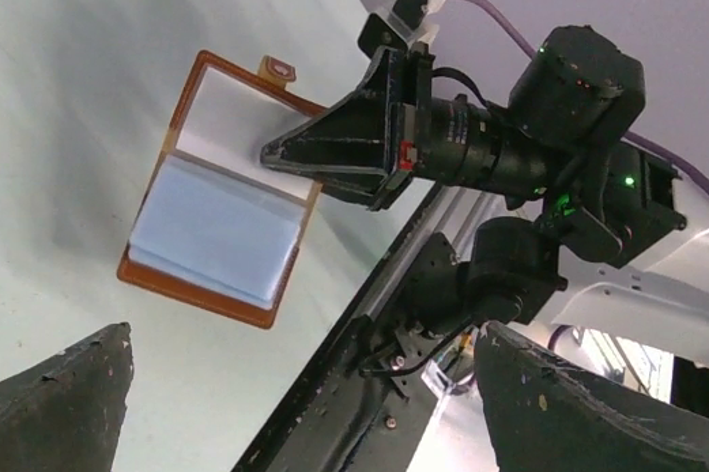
Seen from the wrist camera, the card holder at pixel (x=225, y=210) is offset from the fingertips by 4.8 cm left.
Moving straight along its axis, the tool tip reaches the level of the card holder at pixel (x=225, y=210) after 17.3 cm.
